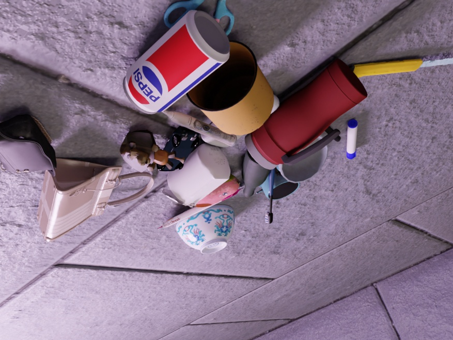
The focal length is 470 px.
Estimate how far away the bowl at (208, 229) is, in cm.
111.5
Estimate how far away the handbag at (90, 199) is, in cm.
83.8
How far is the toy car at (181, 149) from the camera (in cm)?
79.0
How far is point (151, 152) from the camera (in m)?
0.71
